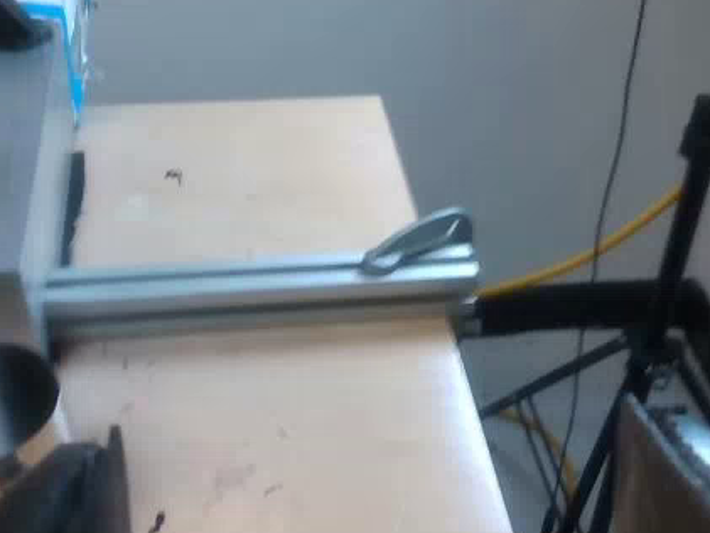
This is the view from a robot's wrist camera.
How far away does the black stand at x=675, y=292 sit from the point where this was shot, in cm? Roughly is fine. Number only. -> 100
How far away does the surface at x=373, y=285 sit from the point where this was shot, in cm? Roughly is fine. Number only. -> 57
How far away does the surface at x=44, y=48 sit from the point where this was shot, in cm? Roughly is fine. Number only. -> 69
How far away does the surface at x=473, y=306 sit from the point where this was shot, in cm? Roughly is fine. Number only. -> 59
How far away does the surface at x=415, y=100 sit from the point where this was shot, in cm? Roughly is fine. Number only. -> 140
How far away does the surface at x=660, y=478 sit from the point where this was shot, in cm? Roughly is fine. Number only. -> 10
